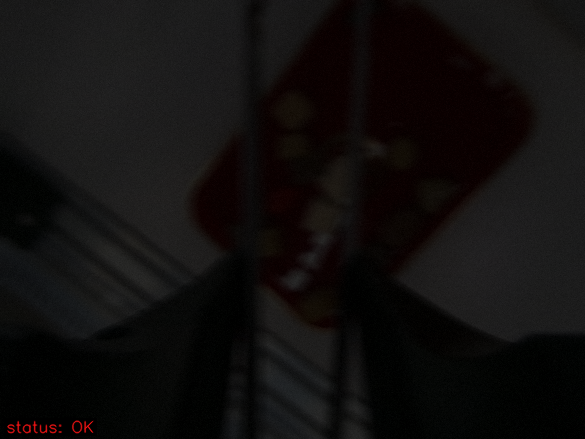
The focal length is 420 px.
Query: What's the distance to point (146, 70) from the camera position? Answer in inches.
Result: 14.0 in
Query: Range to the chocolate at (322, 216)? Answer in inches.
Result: 12.9 in
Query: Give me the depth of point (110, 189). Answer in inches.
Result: 15.1 in
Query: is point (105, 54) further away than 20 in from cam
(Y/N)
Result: N
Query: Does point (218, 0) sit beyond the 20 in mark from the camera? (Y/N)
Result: N
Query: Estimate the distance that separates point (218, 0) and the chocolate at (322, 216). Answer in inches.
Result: 7.5 in
